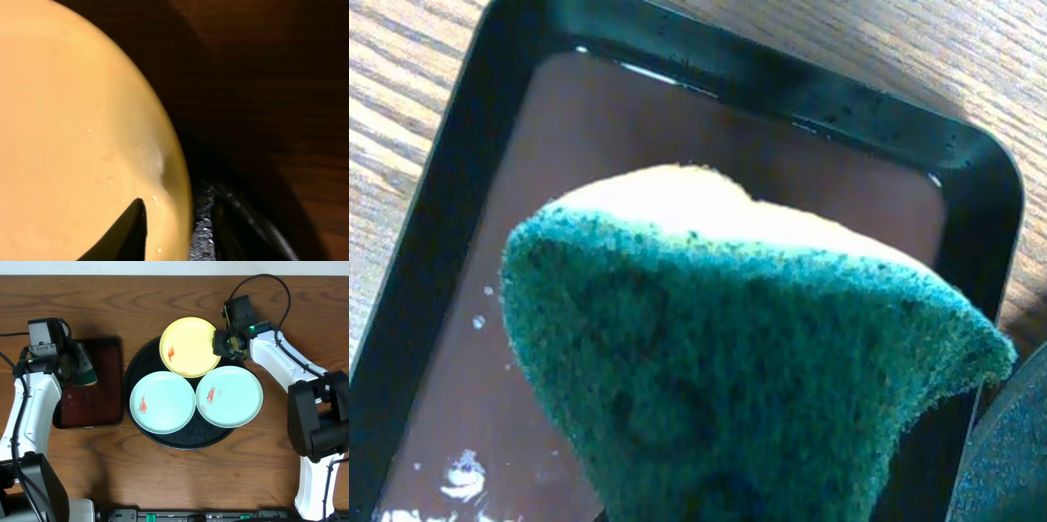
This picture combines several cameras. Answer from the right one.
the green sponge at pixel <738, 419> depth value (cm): 6.0
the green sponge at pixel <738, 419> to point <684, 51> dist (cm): 17.0
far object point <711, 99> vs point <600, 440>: point <711, 99>
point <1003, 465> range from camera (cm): 22.1
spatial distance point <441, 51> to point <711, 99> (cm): 10.0
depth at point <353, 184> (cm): 20.5
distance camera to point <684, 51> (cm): 20.2
